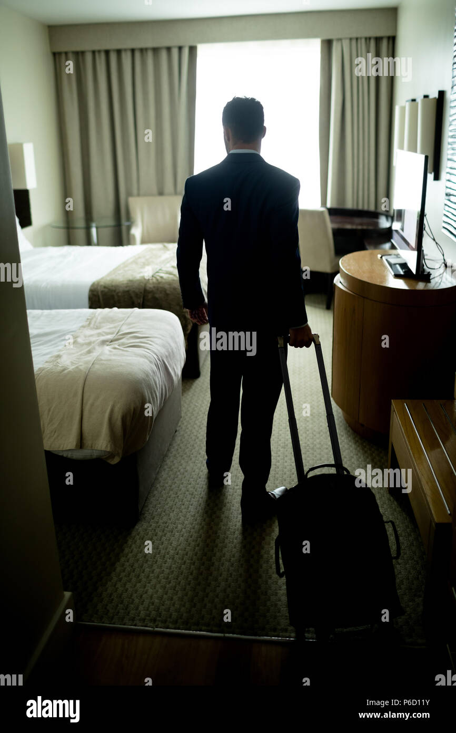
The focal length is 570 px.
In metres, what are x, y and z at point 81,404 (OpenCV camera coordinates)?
(-0.54, 0.14, 2.09)

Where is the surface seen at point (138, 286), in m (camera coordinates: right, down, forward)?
(-0.57, -0.51, 3.58)

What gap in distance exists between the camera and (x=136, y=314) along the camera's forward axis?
9.28ft

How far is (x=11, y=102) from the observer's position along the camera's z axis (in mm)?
4902

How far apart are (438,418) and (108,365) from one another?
1.29 meters

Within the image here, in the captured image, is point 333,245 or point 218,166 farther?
point 333,245

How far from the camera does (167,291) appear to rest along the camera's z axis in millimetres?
3543

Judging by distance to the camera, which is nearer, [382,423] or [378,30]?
[382,423]

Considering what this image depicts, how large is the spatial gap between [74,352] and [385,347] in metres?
1.38

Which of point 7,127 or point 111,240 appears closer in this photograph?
point 7,127

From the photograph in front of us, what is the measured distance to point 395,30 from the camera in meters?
4.96

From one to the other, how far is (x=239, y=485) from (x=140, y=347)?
77cm

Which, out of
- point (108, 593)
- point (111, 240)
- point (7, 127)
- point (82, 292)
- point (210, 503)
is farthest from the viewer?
point (111, 240)

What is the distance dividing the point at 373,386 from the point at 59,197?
446cm

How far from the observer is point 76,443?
81.7 inches

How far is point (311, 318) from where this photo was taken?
15.8 feet

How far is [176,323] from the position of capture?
284cm

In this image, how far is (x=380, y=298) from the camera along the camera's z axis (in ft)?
8.39

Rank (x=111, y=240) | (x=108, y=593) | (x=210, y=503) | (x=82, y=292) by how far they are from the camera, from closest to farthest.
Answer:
(x=108, y=593)
(x=210, y=503)
(x=82, y=292)
(x=111, y=240)

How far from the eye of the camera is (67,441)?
2.08 meters

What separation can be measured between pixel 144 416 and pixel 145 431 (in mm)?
65

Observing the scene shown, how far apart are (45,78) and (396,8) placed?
3.28 metres

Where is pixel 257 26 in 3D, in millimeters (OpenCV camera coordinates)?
(267, -3103, 5172)
